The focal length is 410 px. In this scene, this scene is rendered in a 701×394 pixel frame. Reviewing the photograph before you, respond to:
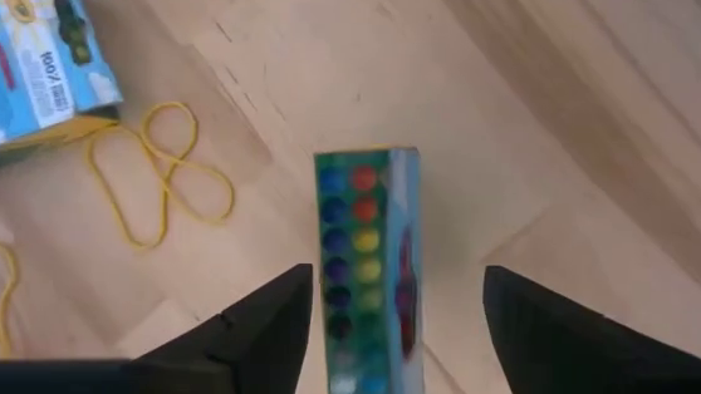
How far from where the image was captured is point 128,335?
223 millimetres

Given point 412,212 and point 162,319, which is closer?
point 412,212

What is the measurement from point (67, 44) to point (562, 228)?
24.5 cm

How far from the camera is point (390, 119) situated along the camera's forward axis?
20.0cm

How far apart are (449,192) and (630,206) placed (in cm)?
8.7

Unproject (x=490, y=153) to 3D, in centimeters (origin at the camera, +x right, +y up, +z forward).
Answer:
(6.8, 2.1, 19.5)

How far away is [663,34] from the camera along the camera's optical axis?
183mm

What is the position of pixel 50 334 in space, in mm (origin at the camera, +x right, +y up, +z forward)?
(-166, -76, 228)

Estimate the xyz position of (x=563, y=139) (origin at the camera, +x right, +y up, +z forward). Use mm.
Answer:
(102, 27, 190)

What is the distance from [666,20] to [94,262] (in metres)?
0.309

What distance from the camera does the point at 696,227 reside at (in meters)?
0.185

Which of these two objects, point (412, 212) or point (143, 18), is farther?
point (143, 18)

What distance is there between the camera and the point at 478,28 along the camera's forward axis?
7.58 inches

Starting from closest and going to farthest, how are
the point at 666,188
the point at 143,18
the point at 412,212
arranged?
the point at 412,212 < the point at 666,188 < the point at 143,18

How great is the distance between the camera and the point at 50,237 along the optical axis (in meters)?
0.224

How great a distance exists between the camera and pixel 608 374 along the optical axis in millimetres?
57

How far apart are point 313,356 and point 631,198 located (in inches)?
6.94

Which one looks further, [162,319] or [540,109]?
[162,319]

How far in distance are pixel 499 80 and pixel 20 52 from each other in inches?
8.67

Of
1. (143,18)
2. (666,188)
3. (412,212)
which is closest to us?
(412,212)

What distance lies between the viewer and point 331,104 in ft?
0.665

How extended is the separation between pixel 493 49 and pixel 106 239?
221 mm

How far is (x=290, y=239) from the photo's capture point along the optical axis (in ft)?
0.685
